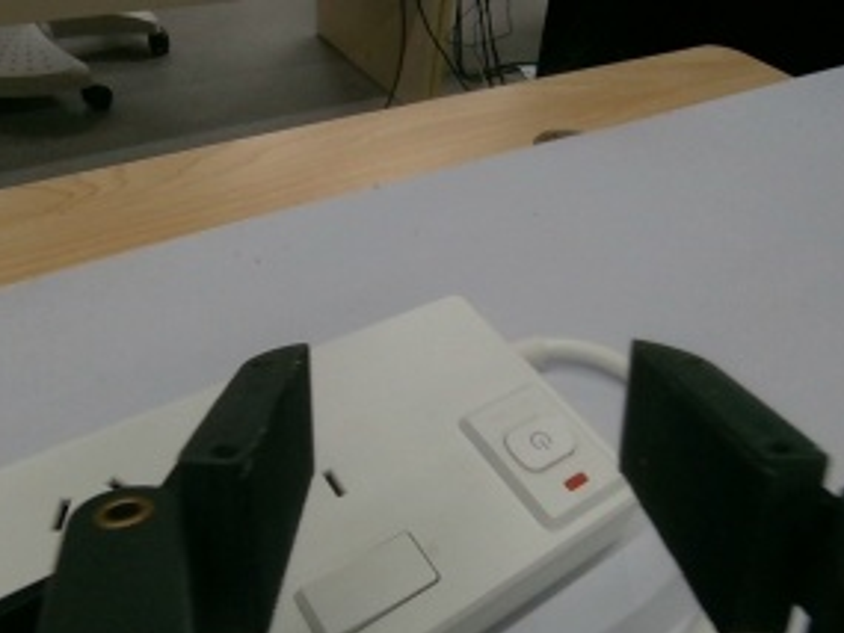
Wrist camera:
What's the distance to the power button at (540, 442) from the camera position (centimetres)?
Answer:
16.9 cm
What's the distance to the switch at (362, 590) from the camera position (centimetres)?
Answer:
13.8 cm
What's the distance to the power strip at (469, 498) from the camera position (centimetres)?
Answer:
15.8 cm
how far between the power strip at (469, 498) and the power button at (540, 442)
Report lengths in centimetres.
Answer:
2.6 cm
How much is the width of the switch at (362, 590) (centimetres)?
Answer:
1.3 cm
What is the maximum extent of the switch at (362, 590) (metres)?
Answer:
0.028 m
